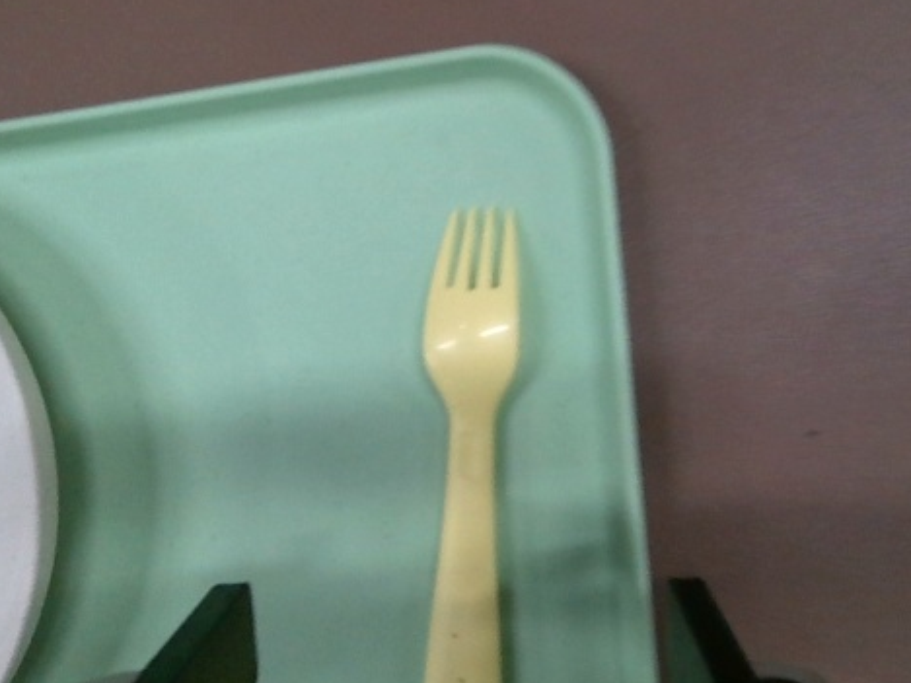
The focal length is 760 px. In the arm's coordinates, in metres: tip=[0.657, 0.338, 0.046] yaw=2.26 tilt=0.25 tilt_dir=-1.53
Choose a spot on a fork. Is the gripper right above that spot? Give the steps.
Fork: pixel (473, 294)
Spot straight below the gripper: (492, 556)
Gap right in the image: about -0.005 m
Gap up in the image: about 0.068 m
Image right, in the arm's axes = (cos(yaw), sin(yaw)) = (cos(2.26), sin(2.26)) = (-0.636, 0.772)
Image up, in the arm's axes = (-sin(yaw), cos(yaw)) = (-0.772, -0.636)
Move = gap right * image right + gap up * image up = -0.005 * (-0.636, 0.772) + 0.068 * (-0.772, -0.636) = (-0.049, -0.047) m
Goal = tip + move = (0.657, 0.338) + (-0.049, -0.047) = (0.608, 0.291) m
Length of the move = sqrt((-0.049)^2 + (-0.047)^2) = 0.068 m
Lined up (within 0.02 m)? 0.068 >= 0.02, so no
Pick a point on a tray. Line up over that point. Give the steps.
Tray: pixel (205, 261)
Spot straight below the gripper: (492, 556)
Gap right in the image: about -0.087 m
Gap up in the image: about 0.080 m
Image right, in the arm's axes = (cos(yaw), sin(yaw)) = (cos(2.26), sin(2.26)) = (-0.636, 0.772)
Image up, in the arm's axes = (-sin(yaw), cos(yaw)) = (-0.772, -0.636)
Move = gap right * image right + gap up * image up = -0.087 * (-0.636, 0.772) + 0.080 * (-0.772, -0.636) = (-0.006, -0.118) m
Goal = tip + move = (0.657, 0.338) + (-0.006, -0.118) = (0.651, 0.220) m
Length of the move = sqrt((-0.006)^2 + (-0.118)^2) = 0.118 m
Already lined up (within 0.02 m)? 0.118 >= 0.02, so no
